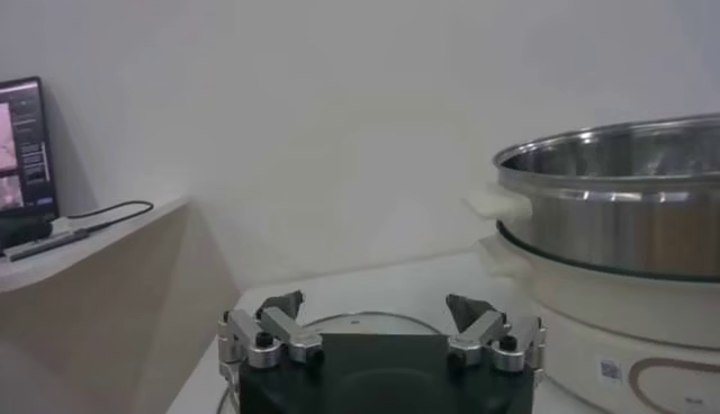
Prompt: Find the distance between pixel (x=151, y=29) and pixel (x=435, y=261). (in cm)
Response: 65.3 centimetres

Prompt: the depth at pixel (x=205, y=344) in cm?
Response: 78.9 centimetres

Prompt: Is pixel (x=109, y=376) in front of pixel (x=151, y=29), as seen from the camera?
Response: no

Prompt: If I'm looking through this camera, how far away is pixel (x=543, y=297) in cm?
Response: 34.7 centimetres

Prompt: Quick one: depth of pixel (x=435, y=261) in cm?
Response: 68.6 centimetres

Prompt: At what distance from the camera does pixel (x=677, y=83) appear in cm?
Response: 60.0 centimetres

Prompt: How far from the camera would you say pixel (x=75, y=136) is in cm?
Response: 69.2 centimetres

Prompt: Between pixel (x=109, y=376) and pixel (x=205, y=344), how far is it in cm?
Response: 24.9 centimetres

